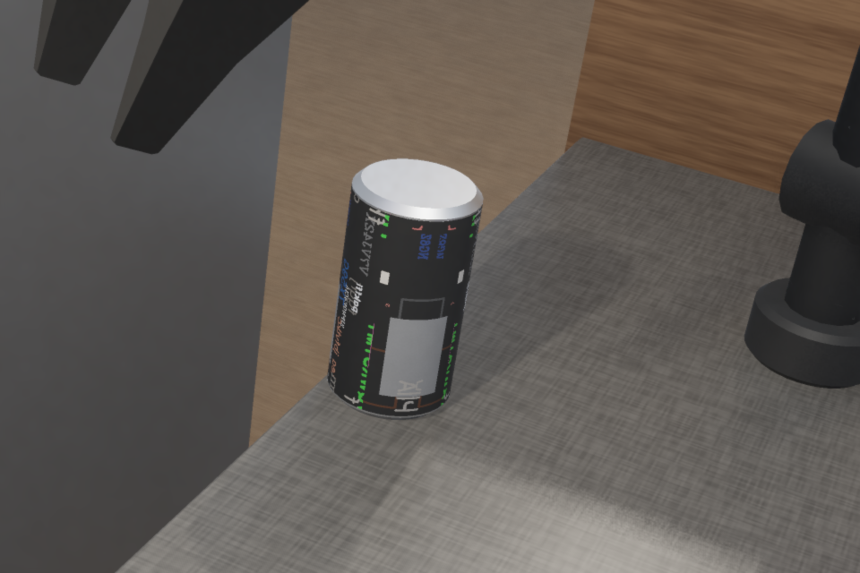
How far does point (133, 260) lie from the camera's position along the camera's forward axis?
1127mm

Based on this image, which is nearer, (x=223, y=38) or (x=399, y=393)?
(x=223, y=38)

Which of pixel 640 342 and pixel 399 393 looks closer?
pixel 399 393

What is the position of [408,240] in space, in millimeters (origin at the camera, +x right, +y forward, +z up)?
(-11, 715, 22)

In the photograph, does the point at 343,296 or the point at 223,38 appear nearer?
the point at 223,38

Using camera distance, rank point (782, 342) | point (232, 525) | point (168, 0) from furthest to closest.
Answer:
point (782, 342)
point (232, 525)
point (168, 0)

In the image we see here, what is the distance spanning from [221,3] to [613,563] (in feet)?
1.298

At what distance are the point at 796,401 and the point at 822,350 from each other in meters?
0.033

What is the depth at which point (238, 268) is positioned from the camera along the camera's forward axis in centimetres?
130.6

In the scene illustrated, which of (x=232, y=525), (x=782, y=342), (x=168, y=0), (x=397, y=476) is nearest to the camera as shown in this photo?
(x=168, y=0)

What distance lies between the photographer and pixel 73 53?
42.6 centimetres

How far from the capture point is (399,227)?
0.712m

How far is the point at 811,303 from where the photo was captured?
2.808ft

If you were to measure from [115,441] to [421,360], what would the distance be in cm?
51.5

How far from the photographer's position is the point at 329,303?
2.632m

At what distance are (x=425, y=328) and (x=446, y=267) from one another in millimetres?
34

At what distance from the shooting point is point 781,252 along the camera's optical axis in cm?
102.4

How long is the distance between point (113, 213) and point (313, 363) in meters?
1.375

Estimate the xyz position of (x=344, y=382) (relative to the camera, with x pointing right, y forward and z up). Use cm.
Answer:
(-4.4, 76.4, -5.0)

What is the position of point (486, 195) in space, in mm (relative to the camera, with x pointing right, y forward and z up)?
(121, 3144, 193)

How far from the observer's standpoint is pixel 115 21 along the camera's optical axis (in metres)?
0.429

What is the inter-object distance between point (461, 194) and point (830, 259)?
0.240 meters

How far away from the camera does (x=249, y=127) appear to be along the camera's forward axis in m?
1.240
